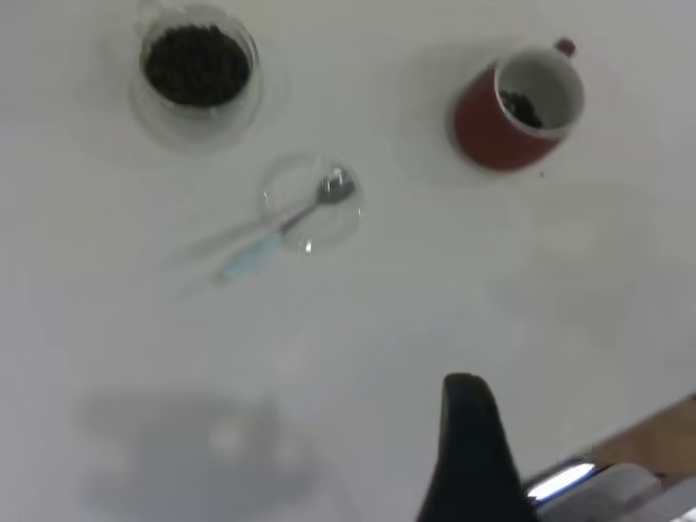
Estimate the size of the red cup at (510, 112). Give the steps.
True span ≈ 11.0 cm
Edge pixels: (453, 131), (583, 88)
Apparent span = √((583 - 453)² + (131 - 88)²) = 137 px
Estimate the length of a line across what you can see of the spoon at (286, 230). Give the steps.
True span ≈ 13.2 cm
Edge pixels: (234, 277), (349, 175)
Apparent span = √((349 - 234)² + (277 - 175)²) = 154 px
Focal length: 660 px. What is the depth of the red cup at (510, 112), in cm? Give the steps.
Depth = focal length · true span / apparent span = 660 · 11.0 / 137 = 53.0 cm
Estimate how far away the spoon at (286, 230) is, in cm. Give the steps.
Depth = focal length · true span / apparent span = 660 · 13.2 / 154 = 56.6 cm
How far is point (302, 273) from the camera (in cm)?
55.2
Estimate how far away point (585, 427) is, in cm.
57.7
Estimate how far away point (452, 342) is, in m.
0.567
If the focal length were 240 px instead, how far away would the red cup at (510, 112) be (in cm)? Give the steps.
Depth = focal length · true span / apparent span = 240 · 11.0 / 137 = 19.3 cm
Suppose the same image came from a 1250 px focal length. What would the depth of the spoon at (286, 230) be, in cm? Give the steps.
Depth = focal length · true span / apparent span = 1250 · 13.2 / 154 = 107.1 cm
